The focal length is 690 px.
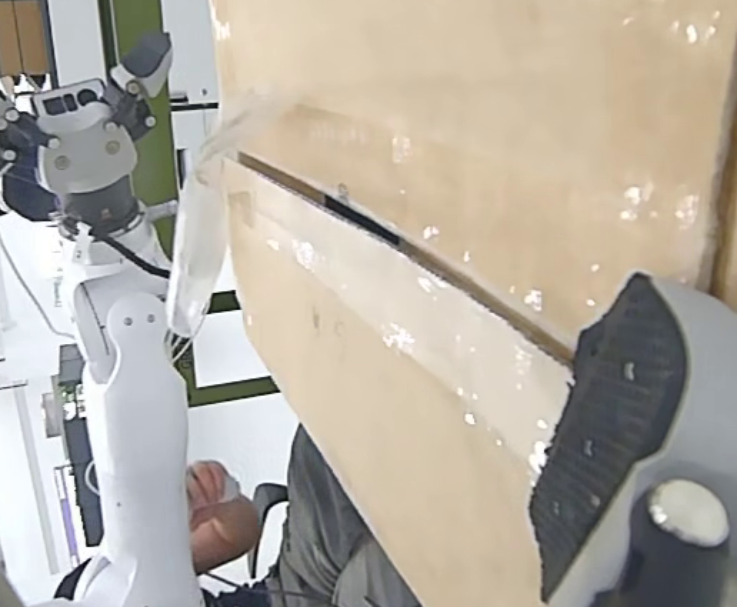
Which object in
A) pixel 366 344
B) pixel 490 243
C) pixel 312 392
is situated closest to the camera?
pixel 490 243

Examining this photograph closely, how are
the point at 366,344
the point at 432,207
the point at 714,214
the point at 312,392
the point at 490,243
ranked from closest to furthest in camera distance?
the point at 714,214
the point at 490,243
the point at 432,207
the point at 366,344
the point at 312,392

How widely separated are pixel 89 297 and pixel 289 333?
0.950 feet

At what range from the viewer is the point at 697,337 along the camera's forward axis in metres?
0.087

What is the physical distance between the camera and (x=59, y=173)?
18.74 inches

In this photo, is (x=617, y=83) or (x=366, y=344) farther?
(x=366, y=344)

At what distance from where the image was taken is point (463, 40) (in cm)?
14.2

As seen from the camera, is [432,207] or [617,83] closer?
[617,83]

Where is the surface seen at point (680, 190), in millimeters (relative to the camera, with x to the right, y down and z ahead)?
(44, -16, 101)

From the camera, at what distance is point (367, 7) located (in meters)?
0.179

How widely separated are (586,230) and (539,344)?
31 mm

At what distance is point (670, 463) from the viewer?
0.079 meters

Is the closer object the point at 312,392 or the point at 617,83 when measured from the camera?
the point at 617,83

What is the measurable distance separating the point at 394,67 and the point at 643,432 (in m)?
0.119

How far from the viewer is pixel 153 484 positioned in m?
0.584

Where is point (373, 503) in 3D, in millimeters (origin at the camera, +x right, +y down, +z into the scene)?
(0, 76, 257)

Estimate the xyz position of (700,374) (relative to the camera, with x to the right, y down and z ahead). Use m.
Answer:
(0.039, 0.009, 0.084)

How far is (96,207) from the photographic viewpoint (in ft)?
1.647

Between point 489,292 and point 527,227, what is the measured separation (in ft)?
0.079

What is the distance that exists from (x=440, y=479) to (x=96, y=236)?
395 mm

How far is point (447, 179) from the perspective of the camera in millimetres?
159

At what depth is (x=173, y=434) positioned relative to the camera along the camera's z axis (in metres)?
0.581

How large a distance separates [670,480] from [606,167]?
0.053 meters
